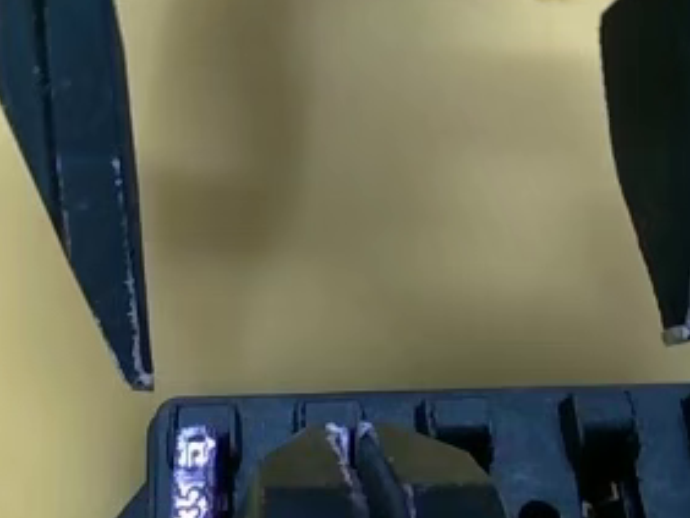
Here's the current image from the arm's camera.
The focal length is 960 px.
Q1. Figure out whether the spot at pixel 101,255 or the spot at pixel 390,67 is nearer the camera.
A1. spot at pixel 101,255

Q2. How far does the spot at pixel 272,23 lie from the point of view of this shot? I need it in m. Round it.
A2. 0.18

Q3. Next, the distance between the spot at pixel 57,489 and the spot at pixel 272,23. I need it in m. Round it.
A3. 0.10

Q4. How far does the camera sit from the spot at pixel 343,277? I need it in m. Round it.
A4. 0.16

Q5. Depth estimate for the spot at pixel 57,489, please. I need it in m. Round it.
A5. 0.13

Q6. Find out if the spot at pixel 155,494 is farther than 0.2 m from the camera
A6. No

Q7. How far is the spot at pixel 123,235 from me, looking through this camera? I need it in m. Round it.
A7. 0.12

